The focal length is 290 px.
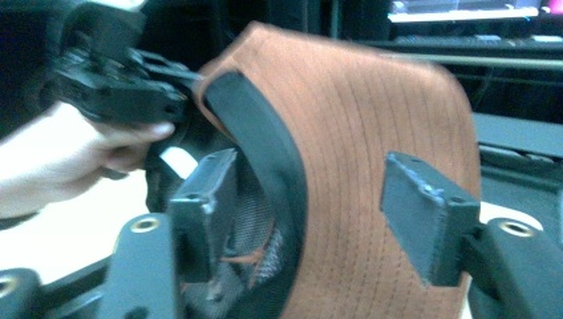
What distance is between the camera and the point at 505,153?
1.807m

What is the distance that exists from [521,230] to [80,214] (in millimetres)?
638

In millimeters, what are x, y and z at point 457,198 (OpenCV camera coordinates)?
(45, 10, 73)

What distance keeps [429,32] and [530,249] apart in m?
1.697

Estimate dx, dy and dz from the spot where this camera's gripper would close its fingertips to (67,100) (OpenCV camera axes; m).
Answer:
(-0.150, -0.045, 0.077)

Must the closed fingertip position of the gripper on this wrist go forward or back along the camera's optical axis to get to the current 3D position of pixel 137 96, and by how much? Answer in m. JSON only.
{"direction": "forward", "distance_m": 0.087}

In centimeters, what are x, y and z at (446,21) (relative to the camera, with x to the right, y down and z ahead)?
(81.5, -67.4, 140.7)

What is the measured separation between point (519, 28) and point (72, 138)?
1.714 meters

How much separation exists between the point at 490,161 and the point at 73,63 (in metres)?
2.198

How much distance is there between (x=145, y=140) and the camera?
0.721 ft

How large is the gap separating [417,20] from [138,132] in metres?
1.616

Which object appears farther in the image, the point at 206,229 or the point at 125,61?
the point at 125,61

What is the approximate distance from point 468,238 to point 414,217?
0.051 ft

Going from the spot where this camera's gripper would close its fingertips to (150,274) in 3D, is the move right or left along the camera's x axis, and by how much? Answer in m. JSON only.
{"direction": "left", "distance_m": 0.034}

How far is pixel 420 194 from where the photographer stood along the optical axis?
82 mm

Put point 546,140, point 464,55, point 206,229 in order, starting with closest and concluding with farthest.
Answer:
point 206,229, point 464,55, point 546,140

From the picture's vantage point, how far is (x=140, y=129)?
0.702 ft

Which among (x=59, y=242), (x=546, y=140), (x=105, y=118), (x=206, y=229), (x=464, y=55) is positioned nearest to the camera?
(x=206, y=229)

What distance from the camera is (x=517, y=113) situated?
63.96 inches

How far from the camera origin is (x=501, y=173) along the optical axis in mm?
1698

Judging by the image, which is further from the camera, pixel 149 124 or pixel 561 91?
pixel 561 91

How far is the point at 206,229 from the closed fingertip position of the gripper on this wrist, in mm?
48

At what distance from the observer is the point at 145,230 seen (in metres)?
0.070

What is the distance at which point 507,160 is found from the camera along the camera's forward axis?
178.7 cm

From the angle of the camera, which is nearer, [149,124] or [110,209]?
[149,124]

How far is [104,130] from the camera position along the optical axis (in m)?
0.211

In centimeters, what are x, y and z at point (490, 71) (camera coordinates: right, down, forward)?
(115.3, -48.5, 157.5)
